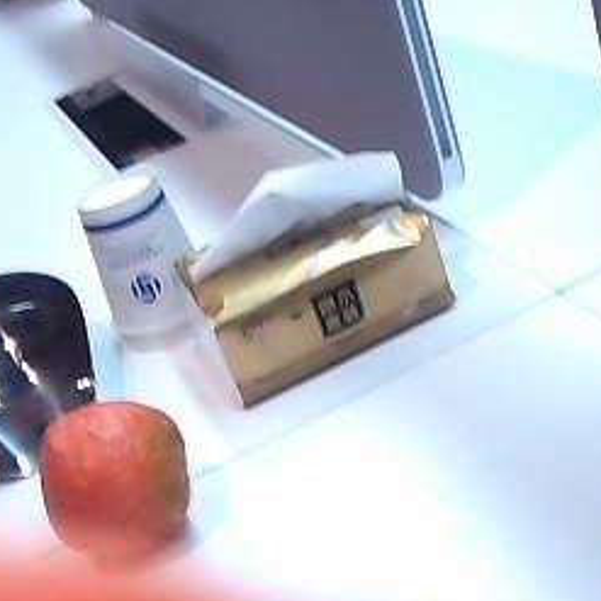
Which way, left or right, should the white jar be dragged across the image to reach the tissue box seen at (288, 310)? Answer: Right.
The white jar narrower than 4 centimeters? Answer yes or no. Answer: No.
